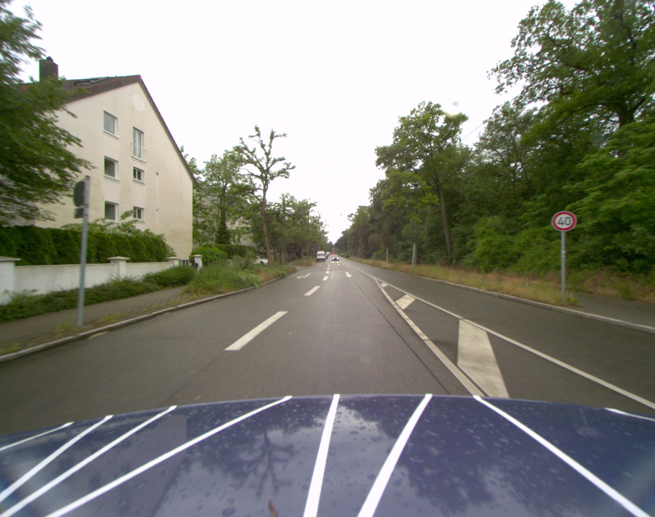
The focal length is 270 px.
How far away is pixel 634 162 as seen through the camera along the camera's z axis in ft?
36.8

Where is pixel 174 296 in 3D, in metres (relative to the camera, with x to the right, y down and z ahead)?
(-6.06, 1.50, 11.07)

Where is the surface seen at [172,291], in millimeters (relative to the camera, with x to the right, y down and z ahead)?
(-7119, 1505, 12885)

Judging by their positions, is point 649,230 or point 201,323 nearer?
point 201,323

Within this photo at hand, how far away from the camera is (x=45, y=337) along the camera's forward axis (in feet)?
18.7

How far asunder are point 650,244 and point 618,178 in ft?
9.41

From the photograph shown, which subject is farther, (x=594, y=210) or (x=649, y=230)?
(x=594, y=210)

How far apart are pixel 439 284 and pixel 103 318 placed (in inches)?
567

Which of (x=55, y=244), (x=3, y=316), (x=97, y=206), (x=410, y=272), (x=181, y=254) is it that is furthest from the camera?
(x=181, y=254)

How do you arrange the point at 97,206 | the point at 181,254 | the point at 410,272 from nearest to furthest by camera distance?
the point at 97,206
the point at 410,272
the point at 181,254

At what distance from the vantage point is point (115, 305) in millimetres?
9319

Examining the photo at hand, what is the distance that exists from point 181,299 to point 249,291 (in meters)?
3.14

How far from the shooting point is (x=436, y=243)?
33.8 metres

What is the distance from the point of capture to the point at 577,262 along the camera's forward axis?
1368 cm

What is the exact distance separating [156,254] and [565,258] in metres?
21.4

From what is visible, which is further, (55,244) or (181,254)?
(181,254)

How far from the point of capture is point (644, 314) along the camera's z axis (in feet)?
24.3

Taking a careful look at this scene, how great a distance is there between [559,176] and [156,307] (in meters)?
27.0

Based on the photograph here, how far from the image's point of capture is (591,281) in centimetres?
1189

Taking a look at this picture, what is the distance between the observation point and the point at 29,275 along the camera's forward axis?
7917 millimetres

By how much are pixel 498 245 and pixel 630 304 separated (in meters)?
10.6

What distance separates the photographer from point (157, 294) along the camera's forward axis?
11.8 m

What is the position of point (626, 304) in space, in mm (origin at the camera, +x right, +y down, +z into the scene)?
(10593, 1631, 9248)
